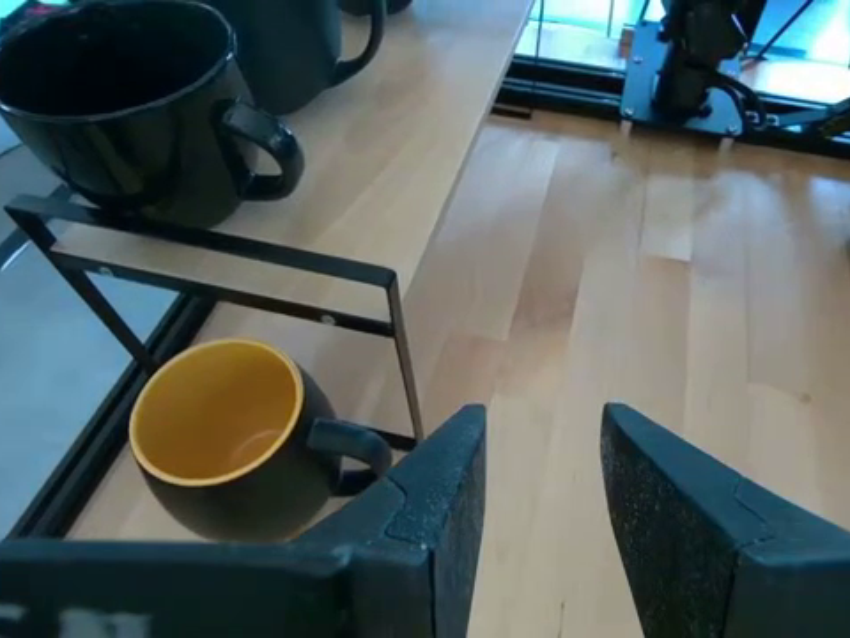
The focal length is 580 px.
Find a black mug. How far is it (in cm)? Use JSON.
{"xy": [112, 82], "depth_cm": 29.0}
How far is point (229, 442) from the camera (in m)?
0.347
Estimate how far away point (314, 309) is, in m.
0.286
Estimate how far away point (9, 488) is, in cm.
120.3
